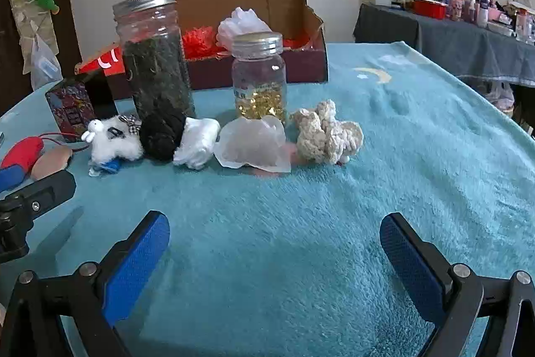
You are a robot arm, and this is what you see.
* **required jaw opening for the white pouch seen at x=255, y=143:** 4.8 centimeters
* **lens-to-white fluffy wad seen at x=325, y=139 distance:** 15.0 centimeters
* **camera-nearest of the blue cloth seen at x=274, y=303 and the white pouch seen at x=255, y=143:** The blue cloth
